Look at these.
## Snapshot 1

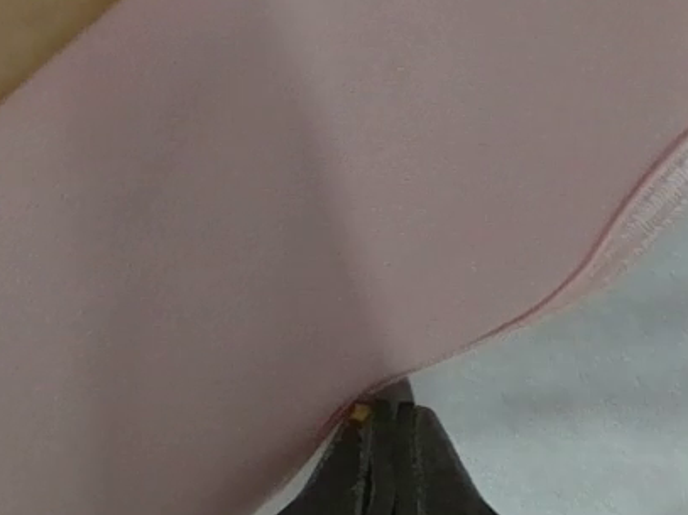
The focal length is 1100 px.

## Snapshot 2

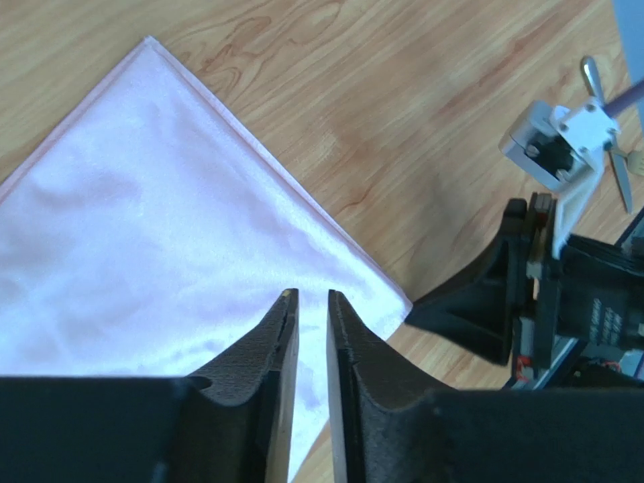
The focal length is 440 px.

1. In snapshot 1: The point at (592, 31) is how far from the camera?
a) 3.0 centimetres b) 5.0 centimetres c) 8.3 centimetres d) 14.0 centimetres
d
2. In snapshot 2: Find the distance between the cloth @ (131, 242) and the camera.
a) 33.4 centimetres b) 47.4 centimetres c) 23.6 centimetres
c
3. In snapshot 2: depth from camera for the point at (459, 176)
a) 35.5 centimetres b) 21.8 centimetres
a
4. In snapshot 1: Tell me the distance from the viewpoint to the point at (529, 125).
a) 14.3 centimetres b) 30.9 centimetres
a
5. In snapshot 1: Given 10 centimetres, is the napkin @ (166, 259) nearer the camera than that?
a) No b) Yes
a
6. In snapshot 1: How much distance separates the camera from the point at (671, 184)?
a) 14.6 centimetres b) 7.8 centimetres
a
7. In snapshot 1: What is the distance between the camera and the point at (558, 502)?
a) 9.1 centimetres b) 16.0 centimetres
b
